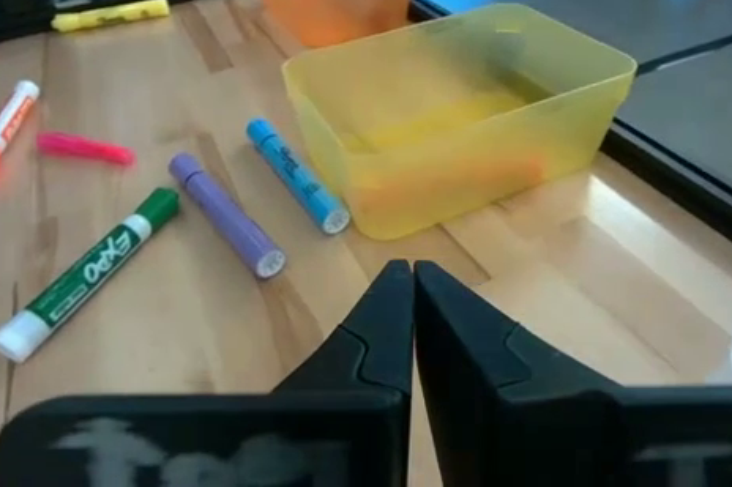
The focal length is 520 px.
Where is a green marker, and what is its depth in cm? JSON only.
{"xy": [21, 336], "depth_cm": 23.9}
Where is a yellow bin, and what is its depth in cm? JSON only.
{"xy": [456, 107], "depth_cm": 39.1}
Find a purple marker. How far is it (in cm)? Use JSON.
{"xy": [259, 252], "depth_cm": 26.9}
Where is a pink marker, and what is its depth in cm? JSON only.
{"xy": [56, 142], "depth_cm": 37.7}
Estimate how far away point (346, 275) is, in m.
0.274
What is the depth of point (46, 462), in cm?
3.4
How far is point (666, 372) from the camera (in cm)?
22.0
